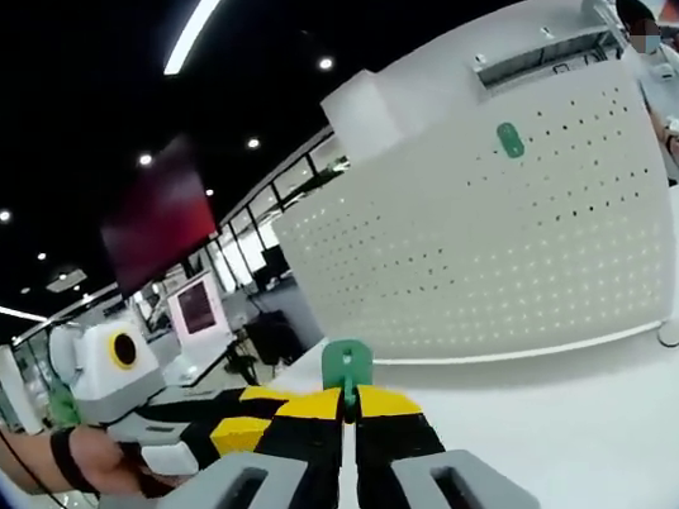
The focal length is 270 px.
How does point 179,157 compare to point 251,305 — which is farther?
point 251,305

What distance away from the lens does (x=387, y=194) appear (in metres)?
0.396

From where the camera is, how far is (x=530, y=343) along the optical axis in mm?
321

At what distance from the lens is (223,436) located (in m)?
0.102

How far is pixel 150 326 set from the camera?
420.9 cm

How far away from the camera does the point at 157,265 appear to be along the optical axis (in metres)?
0.747

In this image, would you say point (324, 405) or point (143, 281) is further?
point (143, 281)

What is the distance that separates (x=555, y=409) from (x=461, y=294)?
227 mm

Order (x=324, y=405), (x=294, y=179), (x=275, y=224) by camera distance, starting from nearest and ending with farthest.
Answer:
(x=324, y=405) < (x=275, y=224) < (x=294, y=179)

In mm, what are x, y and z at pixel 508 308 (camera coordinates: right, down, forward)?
(247, 78, 331)

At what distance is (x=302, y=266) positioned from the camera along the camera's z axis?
0.580 m

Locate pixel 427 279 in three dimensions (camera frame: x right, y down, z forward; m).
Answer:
(0.138, 0.038, 0.404)

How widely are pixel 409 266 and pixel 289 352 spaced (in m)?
2.605

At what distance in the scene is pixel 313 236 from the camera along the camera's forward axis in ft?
1.722

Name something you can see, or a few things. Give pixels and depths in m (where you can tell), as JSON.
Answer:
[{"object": "plate", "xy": [497, 253], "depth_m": 0.320}, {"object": "person", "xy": [674, 89]}]

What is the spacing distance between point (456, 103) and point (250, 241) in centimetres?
473.2

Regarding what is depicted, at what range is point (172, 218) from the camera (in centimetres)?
70.4

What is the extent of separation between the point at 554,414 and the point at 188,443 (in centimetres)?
36.3
